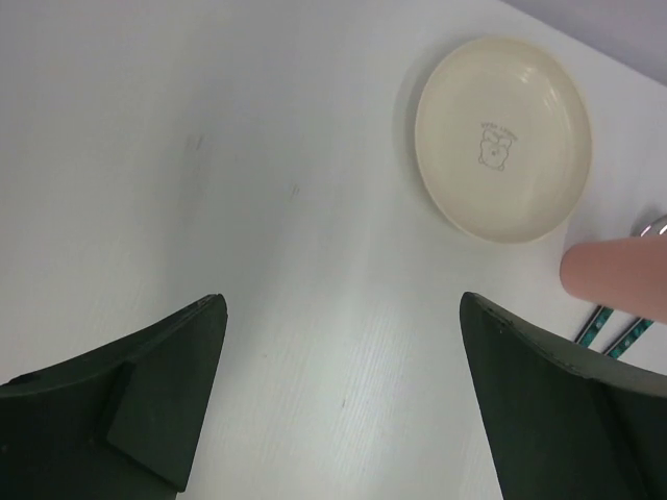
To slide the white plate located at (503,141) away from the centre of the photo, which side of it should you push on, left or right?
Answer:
left
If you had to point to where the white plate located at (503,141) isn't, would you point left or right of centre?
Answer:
left
